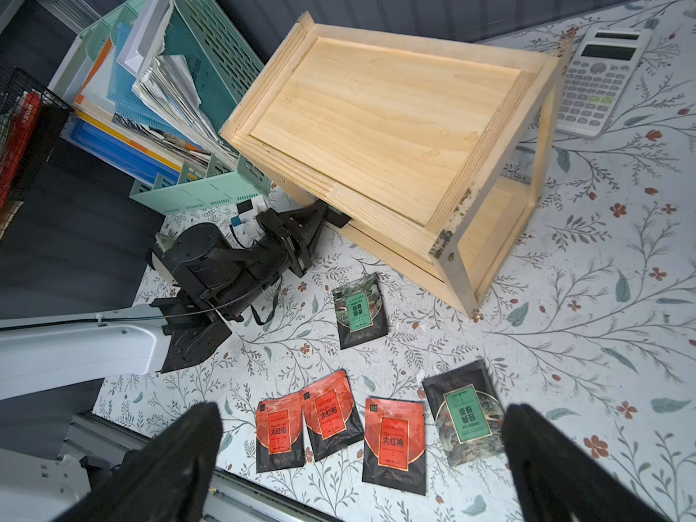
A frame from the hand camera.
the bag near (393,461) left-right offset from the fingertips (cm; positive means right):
3
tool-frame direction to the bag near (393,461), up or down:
down
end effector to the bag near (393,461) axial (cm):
16
